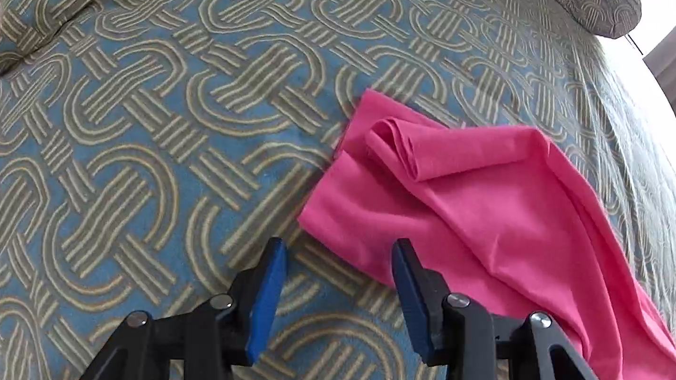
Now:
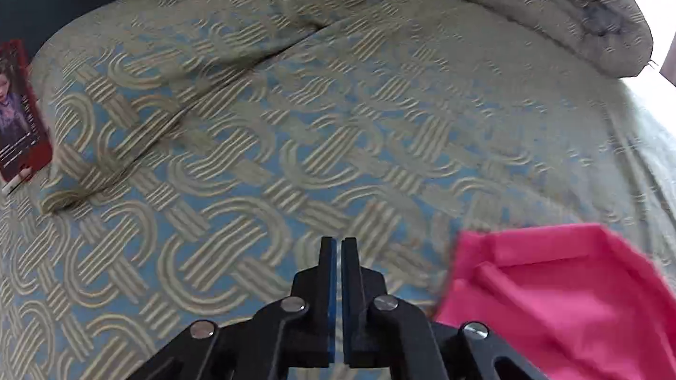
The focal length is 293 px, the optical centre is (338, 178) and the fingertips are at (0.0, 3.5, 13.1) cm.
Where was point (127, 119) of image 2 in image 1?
out of view
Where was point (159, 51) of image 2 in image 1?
out of view
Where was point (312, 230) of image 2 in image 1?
[210, 68]
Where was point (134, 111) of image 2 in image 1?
out of view
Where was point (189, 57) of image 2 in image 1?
out of view
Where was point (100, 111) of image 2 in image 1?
out of view
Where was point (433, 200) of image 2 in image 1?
[343, 54]
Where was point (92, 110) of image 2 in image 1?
out of view
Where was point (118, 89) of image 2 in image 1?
out of view
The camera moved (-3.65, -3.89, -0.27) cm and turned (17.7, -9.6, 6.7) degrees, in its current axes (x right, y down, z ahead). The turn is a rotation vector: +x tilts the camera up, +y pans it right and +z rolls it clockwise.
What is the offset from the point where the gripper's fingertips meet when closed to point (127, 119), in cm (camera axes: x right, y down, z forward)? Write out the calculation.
In image 1: out of view, so can't triangulate
Depth by eye ≈ 20.3 cm
Right of the camera ≈ -18.4 cm
Down from the camera ≈ -5.2 cm
From the fingertips = (right, down, depth) − fingertips = (-18.4, -5.2, 20.3) − (0.0, 3.5, 13.1) = (-18.4, -8.7, 7.2) cm
Between the fingers? no
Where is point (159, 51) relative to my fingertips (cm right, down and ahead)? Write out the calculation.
In image 1: out of view, so can't triangulate
Depth by eye ≈ 23.4 cm
Right of the camera ≈ -18.0 cm
Down from the camera ≈ -12.8 cm
From the fingertips = (right, down, depth) − fingertips = (-18.0, -12.8, 23.4) − (0.0, 3.5, 13.1) = (-18.0, -16.3, 10.3) cm
Between the fingers? no
